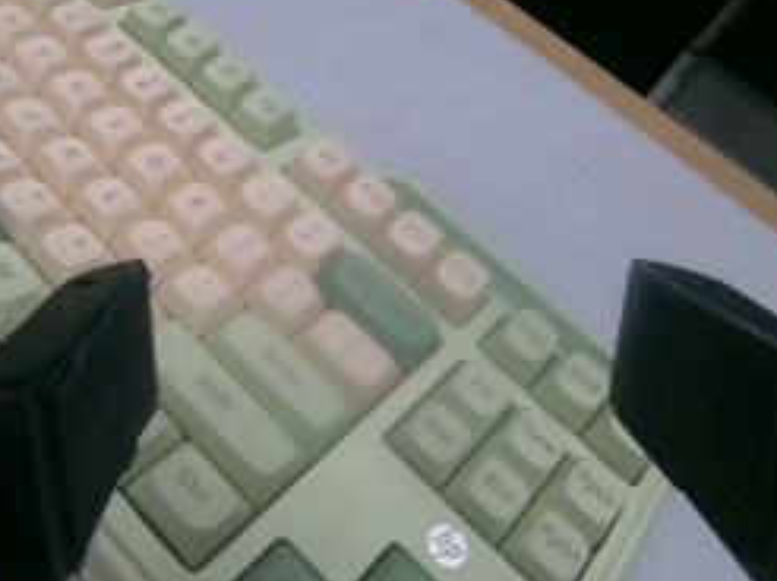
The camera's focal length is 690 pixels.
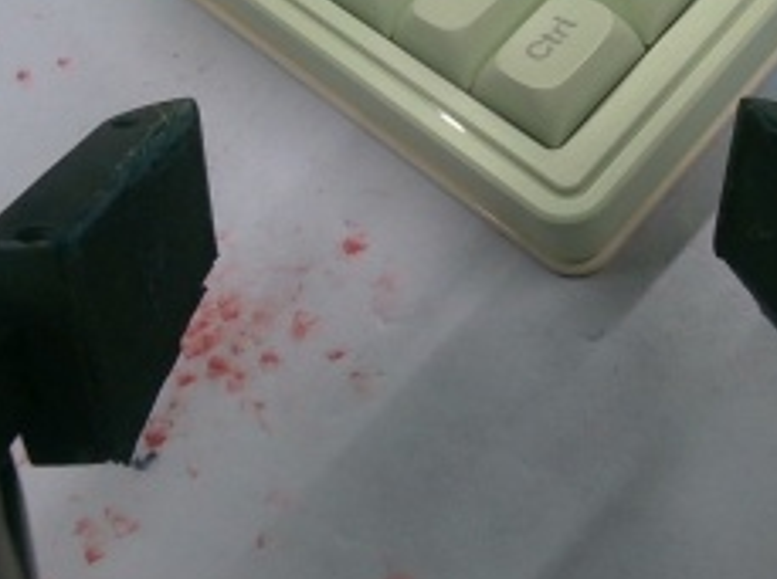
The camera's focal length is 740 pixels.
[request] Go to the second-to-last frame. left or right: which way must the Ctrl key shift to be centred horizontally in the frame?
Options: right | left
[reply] right
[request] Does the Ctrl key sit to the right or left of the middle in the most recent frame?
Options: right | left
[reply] right
